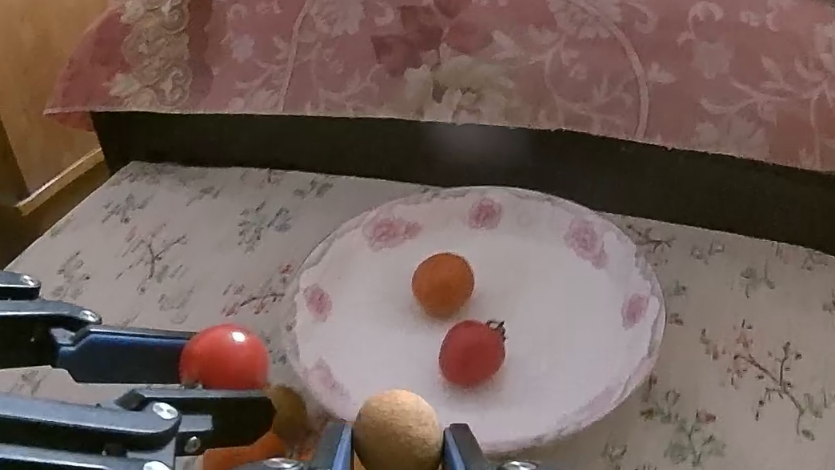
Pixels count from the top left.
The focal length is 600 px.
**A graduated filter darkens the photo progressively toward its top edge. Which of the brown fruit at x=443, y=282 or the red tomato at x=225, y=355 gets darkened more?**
The brown fruit.

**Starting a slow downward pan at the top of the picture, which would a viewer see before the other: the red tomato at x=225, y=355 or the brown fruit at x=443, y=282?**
The brown fruit.

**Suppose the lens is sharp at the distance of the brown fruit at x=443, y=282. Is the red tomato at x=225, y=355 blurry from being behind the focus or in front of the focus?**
In front of the focus.

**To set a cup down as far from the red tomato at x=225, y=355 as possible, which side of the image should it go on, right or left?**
Right.

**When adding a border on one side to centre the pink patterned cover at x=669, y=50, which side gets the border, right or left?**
Right.

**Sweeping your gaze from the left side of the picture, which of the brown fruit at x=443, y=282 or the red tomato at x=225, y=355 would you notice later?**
The brown fruit.

